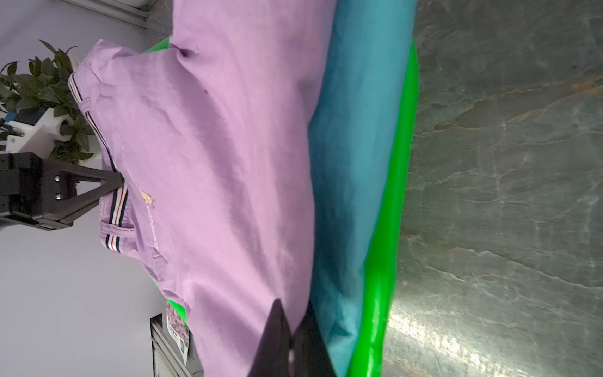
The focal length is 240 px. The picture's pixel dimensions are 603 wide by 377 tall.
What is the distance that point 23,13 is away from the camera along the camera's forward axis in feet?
1.242

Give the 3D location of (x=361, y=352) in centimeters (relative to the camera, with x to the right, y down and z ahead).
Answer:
(2.5, 6.4, 10.2)

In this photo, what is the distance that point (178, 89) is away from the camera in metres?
0.114

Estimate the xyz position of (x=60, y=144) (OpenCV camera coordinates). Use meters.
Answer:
(-0.323, -0.054, 0.293)

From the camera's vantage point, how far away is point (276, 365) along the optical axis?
0.063 metres

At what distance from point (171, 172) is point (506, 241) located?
207mm

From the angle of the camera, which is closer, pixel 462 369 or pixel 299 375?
pixel 299 375

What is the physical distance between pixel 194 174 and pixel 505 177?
0.601ft

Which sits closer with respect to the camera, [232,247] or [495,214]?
[232,247]

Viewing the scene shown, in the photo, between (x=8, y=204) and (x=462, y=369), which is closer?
(x=462, y=369)

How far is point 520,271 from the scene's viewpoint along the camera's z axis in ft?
0.512

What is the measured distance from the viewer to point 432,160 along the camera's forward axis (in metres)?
0.178

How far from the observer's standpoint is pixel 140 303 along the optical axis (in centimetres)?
59.5

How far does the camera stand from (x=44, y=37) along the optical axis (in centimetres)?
40.0

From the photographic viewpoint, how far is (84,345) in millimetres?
523

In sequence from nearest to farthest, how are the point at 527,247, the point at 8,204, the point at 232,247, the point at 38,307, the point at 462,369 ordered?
the point at 232,247
the point at 527,247
the point at 462,369
the point at 8,204
the point at 38,307

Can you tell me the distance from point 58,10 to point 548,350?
0.772 metres

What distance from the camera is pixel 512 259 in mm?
157

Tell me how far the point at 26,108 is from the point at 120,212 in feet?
0.538

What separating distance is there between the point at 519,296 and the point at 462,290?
0.029 m

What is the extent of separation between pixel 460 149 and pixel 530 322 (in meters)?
0.106

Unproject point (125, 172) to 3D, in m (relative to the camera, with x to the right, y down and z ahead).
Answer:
(-0.193, -0.016, 0.245)

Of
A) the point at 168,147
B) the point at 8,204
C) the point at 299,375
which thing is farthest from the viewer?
the point at 8,204
